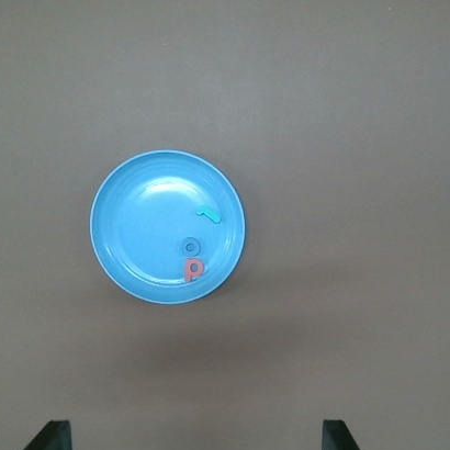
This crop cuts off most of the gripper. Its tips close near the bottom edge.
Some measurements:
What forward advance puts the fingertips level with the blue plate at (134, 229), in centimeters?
I'd say 40.6 cm.
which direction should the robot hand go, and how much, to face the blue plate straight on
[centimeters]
That's 11.0 cm left and 7.7 cm up.
